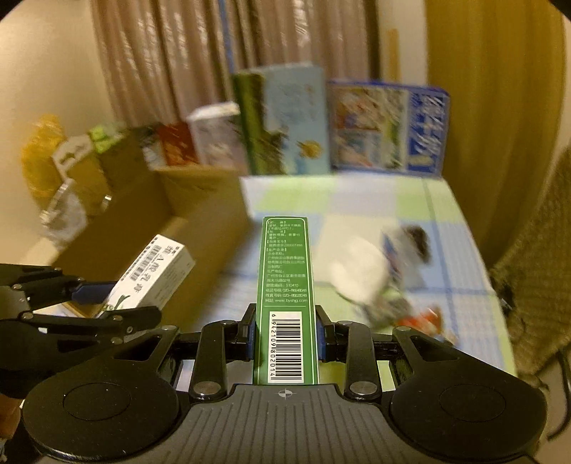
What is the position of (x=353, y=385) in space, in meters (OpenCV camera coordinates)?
(0.017, 0.034, 0.059)

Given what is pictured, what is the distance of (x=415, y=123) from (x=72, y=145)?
5.521 feet

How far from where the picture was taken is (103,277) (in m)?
0.413

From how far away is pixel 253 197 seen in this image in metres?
0.594

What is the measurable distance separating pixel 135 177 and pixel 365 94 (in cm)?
126.6

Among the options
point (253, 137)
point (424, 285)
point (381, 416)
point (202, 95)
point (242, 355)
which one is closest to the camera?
point (381, 416)

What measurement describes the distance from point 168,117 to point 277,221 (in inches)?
67.19

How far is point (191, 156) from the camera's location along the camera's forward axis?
0.667 meters

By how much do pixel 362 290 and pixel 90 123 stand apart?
2124 millimetres

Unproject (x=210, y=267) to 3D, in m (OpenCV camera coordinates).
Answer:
(-0.116, 0.031, 0.404)

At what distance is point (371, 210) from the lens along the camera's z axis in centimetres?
51.0

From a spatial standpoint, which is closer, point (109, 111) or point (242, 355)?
point (242, 355)

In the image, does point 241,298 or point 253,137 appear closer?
point 241,298

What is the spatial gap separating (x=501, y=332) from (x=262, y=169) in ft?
2.008

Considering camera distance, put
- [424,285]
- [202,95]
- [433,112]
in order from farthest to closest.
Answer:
[202,95], [433,112], [424,285]

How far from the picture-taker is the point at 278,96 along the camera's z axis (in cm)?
51.4

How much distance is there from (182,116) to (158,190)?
1.259 m

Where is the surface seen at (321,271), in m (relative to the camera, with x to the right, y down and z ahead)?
(0.056, 0.036, 0.409)

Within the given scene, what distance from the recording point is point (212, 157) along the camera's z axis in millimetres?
647

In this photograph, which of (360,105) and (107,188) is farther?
(107,188)

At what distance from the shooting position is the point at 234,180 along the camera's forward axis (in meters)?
0.429

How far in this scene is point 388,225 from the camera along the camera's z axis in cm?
46.9

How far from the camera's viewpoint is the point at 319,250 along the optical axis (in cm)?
44.3
